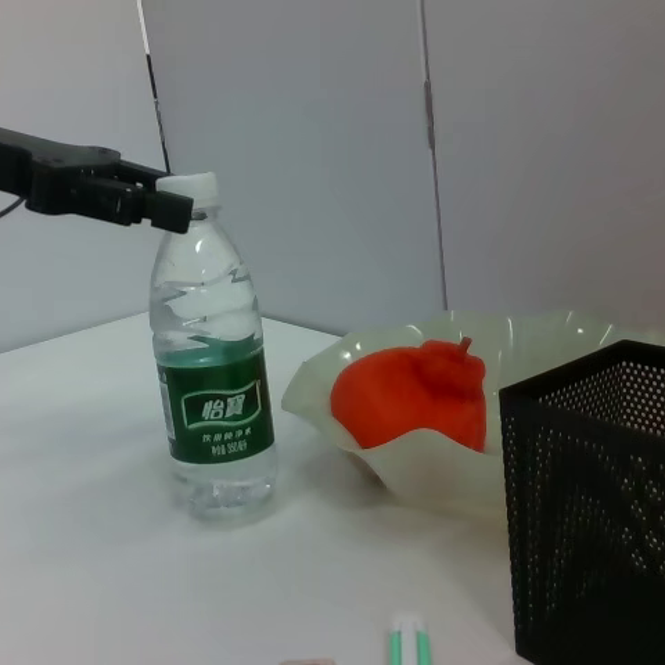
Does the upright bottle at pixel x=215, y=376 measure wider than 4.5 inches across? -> No
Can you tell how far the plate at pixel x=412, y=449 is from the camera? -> 15.8 inches
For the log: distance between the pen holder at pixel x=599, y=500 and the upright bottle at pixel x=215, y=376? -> 8.2 inches
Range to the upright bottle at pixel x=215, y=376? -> 17.1 inches
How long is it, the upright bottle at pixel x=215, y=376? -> 7.1 inches
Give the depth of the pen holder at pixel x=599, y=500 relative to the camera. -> 10.7 inches
